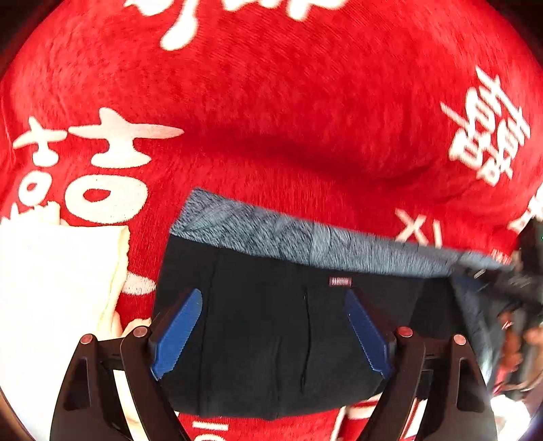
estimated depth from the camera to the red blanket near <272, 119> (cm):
18.8
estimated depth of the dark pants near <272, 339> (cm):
17.9
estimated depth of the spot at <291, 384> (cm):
16.3
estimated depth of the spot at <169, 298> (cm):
17.2
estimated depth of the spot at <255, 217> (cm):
21.0
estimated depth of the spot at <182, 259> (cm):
18.9
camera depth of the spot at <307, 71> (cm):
14.4
